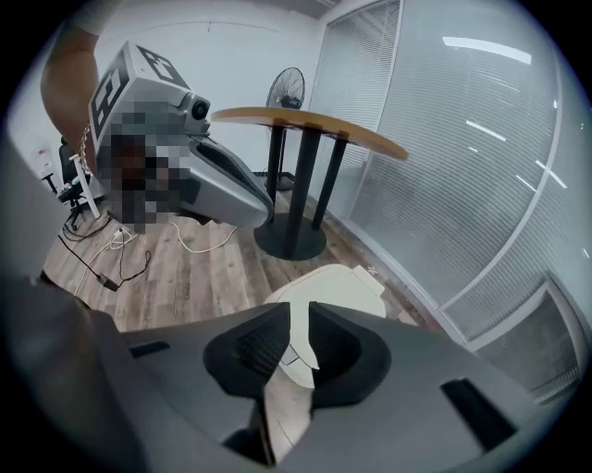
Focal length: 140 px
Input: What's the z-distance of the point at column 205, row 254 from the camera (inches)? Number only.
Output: 28.9
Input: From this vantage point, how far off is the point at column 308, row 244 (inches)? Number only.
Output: 37.5
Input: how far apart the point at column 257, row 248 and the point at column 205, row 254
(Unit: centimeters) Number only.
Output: 31.4
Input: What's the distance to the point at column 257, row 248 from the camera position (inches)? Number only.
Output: 33.4
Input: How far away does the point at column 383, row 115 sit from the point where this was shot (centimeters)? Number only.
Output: 72.4
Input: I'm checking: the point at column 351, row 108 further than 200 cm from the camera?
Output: No
